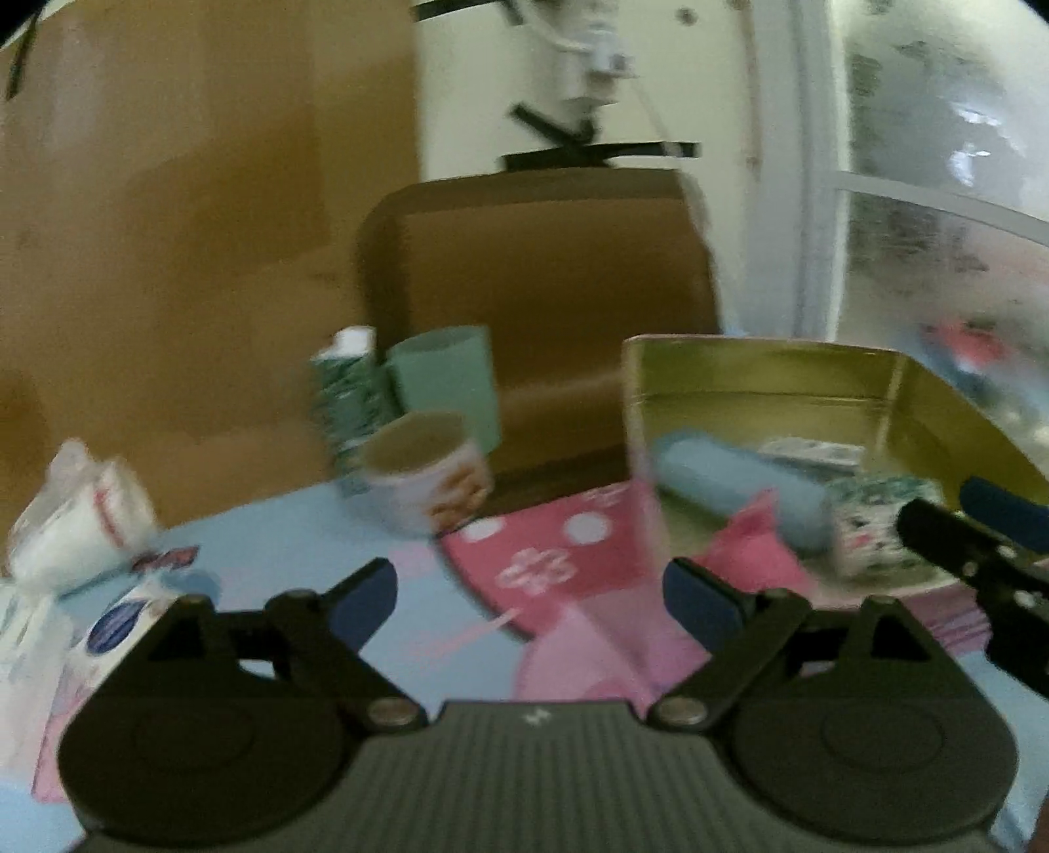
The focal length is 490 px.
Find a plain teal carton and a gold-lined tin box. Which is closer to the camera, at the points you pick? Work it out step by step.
Plain teal carton: pixel (446, 381), depth: about 37.3 cm
Gold-lined tin box: pixel (754, 368), depth: about 41.5 cm
Compare the depths: 37.3 < 41.5
Closer to the camera: plain teal carton
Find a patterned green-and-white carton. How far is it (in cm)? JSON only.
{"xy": [351, 401], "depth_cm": 35.5}
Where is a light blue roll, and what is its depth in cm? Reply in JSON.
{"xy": [741, 486], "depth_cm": 28.2}
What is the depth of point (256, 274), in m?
0.340
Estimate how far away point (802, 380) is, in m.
0.413
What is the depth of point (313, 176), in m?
0.320
